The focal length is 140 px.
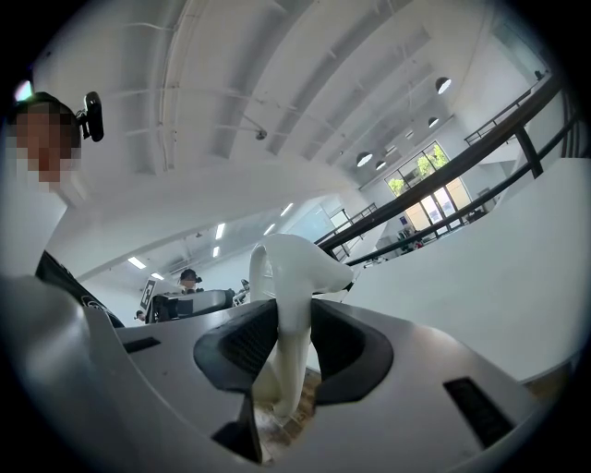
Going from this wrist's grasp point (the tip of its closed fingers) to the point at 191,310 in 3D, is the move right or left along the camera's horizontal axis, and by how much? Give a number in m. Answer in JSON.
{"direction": "left", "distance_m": 0.137}

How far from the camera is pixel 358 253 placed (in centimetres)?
429.3

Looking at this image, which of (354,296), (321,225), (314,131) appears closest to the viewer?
(354,296)

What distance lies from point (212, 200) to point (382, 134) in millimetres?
6960

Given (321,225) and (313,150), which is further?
(321,225)

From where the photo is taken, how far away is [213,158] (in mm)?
2666

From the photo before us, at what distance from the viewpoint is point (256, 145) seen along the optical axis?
3.23 metres

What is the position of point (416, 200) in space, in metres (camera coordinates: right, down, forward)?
(0.639, -0.173, 0.597)

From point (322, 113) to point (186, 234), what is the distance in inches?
176.13

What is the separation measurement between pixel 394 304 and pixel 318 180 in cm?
510.4

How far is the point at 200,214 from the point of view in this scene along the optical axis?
2.27 meters

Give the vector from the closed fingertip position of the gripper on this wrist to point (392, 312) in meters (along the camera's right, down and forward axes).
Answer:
(0.310, 0.194, 0.242)

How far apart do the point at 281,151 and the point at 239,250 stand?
16.563ft

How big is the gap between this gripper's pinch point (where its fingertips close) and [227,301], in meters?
0.11

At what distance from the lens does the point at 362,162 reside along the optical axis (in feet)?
11.96

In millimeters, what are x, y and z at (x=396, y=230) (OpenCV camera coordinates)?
(5246, -151, 6337)

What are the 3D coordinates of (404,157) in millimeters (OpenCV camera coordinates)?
(5032, -3496, 4986)

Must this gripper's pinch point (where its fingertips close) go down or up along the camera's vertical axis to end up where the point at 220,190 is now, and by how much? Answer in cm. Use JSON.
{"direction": "up", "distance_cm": 94.2}

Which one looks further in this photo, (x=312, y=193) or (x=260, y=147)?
(x=312, y=193)

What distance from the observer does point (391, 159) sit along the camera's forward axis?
536.7 cm

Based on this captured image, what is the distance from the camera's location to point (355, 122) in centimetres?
380.8

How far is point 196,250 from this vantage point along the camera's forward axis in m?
5.60

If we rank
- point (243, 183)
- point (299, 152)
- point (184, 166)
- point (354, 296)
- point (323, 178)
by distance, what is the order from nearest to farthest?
1. point (354, 296)
2. point (184, 166)
3. point (243, 183)
4. point (299, 152)
5. point (323, 178)

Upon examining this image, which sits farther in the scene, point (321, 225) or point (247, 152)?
point (321, 225)

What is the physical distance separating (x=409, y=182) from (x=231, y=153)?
774.0 centimetres

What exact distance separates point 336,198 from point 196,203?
5.64 metres

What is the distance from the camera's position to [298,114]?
9.308 feet
